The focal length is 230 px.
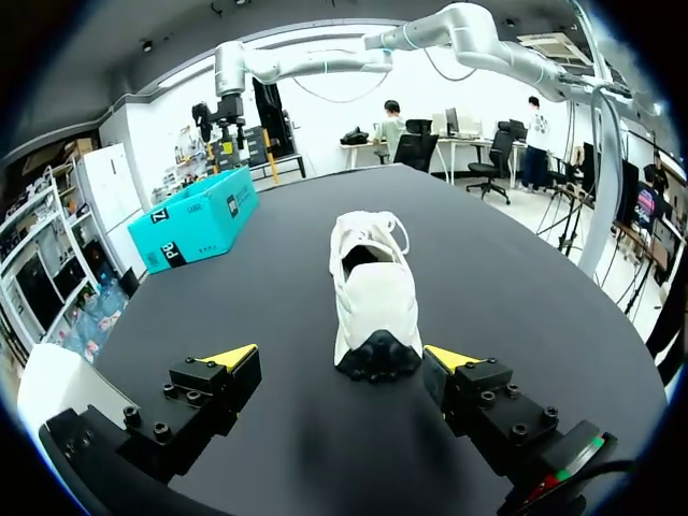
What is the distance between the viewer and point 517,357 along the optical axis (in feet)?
0.59

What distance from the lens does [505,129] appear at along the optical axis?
2091 mm

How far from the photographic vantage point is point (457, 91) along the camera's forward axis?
2524 mm

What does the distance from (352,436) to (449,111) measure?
363.3cm

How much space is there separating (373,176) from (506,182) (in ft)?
12.36

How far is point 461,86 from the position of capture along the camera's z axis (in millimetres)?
2464

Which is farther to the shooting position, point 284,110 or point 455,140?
point 455,140

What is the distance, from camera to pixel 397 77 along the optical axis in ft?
7.89

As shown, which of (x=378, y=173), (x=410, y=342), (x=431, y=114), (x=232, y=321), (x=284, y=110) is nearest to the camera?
(x=410, y=342)

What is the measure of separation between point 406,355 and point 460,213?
429mm

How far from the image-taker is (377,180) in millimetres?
817

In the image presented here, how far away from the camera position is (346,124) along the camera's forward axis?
8.932 feet

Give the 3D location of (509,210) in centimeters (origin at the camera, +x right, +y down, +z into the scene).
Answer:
(208.3, -66.6, 221.3)

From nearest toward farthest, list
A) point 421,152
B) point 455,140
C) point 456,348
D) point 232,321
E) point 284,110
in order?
1. point 456,348
2. point 232,321
3. point 421,152
4. point 284,110
5. point 455,140

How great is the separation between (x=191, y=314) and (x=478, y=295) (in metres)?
0.45

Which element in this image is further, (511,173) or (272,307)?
(511,173)

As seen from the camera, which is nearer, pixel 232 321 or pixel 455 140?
pixel 232 321

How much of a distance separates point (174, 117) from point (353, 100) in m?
2.74

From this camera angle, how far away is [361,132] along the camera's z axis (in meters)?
2.52

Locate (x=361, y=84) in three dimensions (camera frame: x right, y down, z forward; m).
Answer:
(0.277, -2.492, 2.427)

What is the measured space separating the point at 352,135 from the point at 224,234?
8.434 feet

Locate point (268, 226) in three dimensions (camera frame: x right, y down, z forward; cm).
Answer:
(-19.8, -10.0, 58.3)

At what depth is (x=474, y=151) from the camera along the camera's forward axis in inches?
120.19
